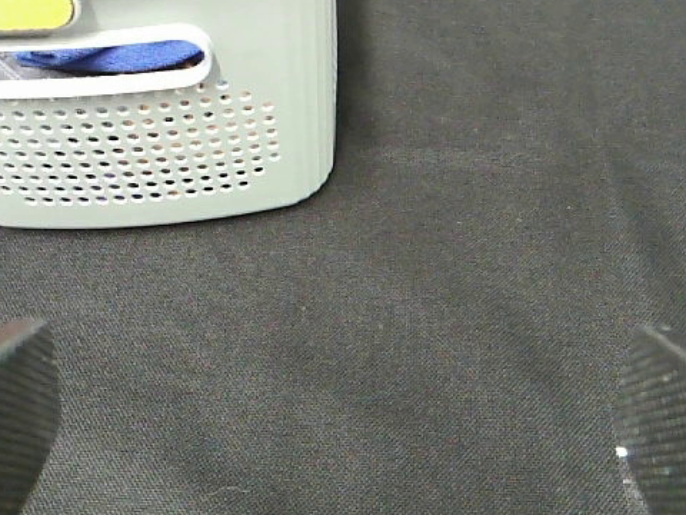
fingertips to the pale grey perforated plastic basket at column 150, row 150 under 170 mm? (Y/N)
N
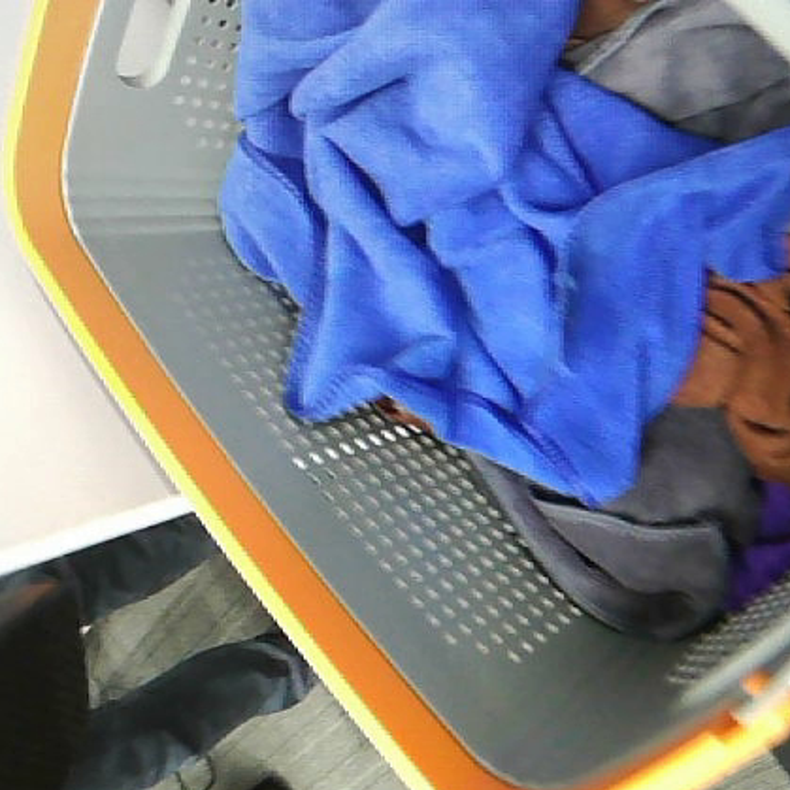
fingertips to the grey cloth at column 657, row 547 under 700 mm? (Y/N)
Y
